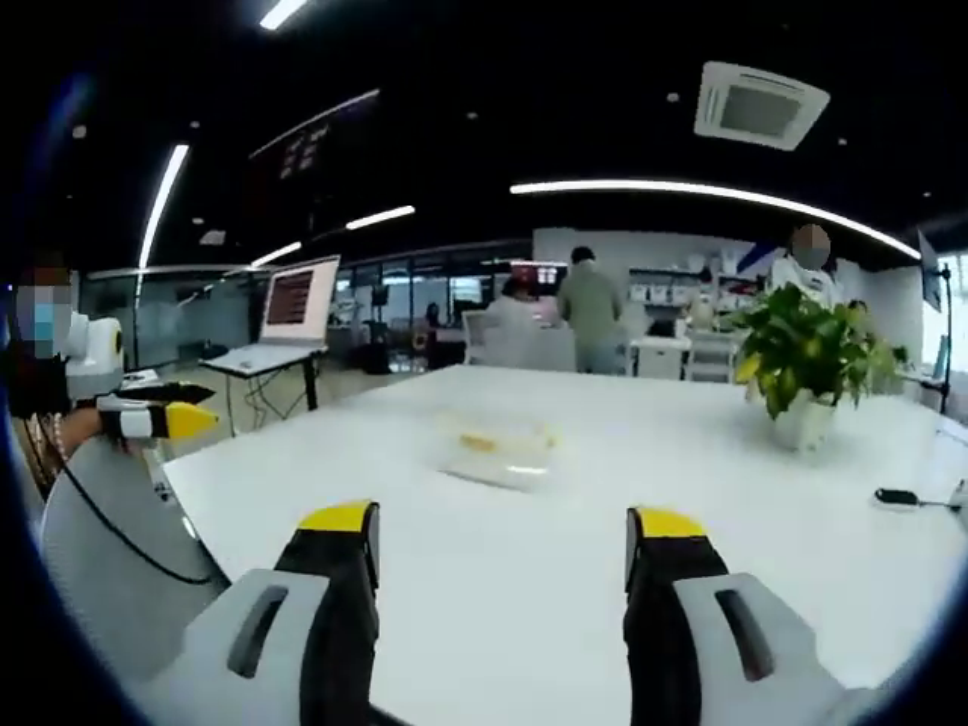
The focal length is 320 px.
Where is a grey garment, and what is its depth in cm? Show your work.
Location: (590, 303)
Endpoints: (577, 265), (601, 339)
Span in pixels = √((601 − 577)² + (339 − 265)²) = 78 px
True span ≈ 67.4 cm
Distance = focal length × true span ÷ span in pixels = 320 × 67.4 ÷ 78 = 276.5 cm
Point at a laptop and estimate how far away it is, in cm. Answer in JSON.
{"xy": [300, 291], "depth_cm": 78.7}
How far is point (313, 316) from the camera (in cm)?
75.2
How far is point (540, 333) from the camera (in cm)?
165.0
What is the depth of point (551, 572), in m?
0.254
